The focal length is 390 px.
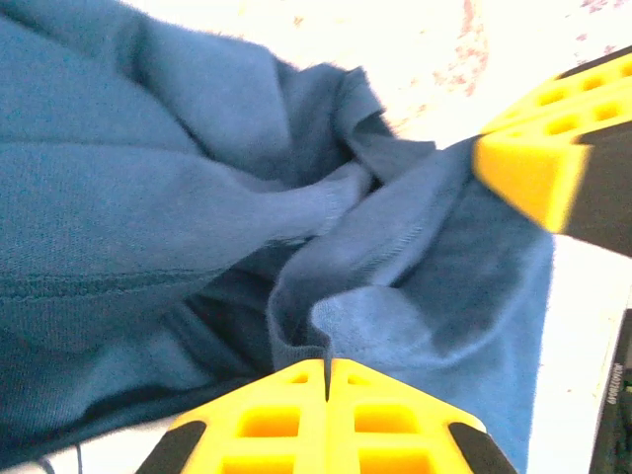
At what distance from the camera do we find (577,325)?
34.4 centimetres

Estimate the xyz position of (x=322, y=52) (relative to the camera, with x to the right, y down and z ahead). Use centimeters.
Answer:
(0.1, -10.2, 21.2)

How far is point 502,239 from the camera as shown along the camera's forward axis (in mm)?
151

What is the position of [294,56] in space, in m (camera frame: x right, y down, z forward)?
(-0.014, -0.094, 0.201)

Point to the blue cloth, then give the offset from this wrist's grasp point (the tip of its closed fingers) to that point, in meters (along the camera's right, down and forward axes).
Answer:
(197, 197), offset (-0.033, -0.045, 0.006)

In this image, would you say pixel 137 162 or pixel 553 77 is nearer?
pixel 137 162

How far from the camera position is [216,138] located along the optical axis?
13.5 cm

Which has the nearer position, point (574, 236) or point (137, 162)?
point (137, 162)

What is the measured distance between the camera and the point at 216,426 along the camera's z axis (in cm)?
6.3

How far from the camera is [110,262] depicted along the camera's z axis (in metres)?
0.086

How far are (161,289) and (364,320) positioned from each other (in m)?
0.064

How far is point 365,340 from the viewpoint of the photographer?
0.411 feet

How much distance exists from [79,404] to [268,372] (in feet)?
0.209

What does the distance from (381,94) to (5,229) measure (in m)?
0.206

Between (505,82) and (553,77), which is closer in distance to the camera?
(553,77)

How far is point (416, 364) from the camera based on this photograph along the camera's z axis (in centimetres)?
13.5

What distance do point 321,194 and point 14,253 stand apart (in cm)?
8.0

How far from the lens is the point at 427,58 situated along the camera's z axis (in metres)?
0.266
